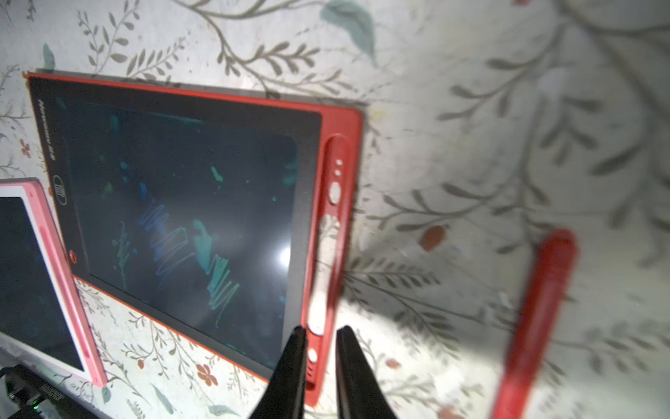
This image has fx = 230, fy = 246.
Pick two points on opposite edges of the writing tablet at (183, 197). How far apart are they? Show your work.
Actual size: about 14.3 cm
Edge pixels: (169, 327), (196, 91)
Size in the image = sqrt((196 - 169)^2 + (327 - 91)^2) = 238 px
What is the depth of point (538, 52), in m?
0.066
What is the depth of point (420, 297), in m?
0.095
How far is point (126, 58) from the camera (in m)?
0.122
